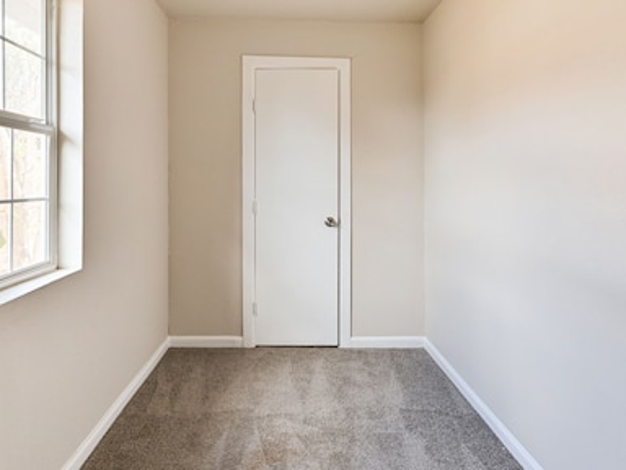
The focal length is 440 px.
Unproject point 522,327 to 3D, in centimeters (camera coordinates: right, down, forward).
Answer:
(93, 41, 195)

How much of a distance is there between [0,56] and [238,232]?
199 cm

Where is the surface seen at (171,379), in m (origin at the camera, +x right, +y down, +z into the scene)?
(-0.89, 0.91, 2.86)

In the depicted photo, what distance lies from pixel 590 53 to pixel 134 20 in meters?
2.35

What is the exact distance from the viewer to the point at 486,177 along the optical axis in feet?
7.47

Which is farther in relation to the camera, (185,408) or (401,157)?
(401,157)

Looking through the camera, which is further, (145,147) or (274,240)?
(274,240)

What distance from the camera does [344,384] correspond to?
9.15 feet

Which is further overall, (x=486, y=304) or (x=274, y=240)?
(x=274, y=240)

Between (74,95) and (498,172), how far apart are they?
6.49ft

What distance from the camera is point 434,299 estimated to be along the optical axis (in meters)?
3.18

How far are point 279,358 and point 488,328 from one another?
152 centimetres

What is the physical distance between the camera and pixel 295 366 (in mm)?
3066

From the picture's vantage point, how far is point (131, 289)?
2.58 m

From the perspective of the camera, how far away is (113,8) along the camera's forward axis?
224cm

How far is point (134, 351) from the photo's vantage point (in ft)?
8.74

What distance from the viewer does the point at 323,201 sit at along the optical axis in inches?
132

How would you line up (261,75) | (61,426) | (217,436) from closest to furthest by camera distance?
(61,426) → (217,436) → (261,75)

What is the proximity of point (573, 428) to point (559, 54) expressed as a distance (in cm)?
138

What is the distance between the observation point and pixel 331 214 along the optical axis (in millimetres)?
3361

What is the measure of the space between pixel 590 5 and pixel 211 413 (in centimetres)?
249

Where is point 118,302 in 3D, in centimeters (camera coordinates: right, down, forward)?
(-103, 35, 238)

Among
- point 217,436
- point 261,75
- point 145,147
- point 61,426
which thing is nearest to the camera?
point 61,426
